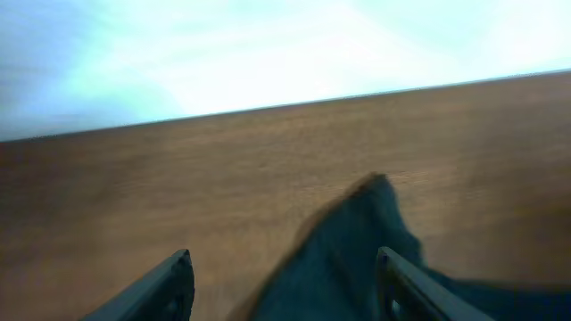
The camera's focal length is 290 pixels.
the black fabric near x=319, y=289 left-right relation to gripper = Right.
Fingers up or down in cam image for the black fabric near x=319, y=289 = Down.
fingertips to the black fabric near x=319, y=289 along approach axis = 0.089 m.
